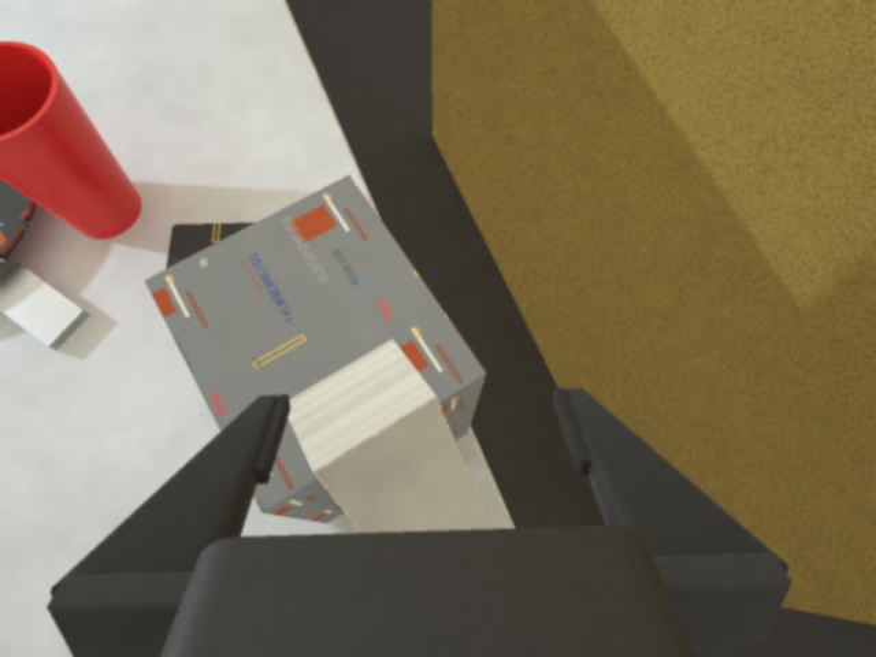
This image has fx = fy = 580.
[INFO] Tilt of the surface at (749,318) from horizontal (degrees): 90
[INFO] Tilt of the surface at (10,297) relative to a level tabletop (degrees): 0
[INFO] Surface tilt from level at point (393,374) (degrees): 29
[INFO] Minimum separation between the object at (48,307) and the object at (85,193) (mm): 39
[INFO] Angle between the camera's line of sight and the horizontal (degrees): 70
